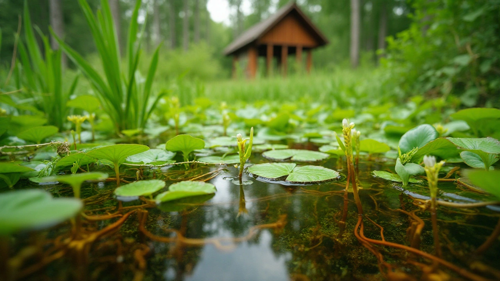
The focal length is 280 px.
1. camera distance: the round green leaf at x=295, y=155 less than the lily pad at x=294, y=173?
no
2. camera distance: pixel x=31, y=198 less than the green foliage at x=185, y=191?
yes
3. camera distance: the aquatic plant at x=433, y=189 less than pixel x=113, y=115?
yes
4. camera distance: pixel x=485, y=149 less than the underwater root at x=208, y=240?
no
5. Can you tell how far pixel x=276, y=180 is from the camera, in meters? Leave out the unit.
0.366
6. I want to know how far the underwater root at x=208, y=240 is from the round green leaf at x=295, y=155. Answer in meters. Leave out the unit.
0.265
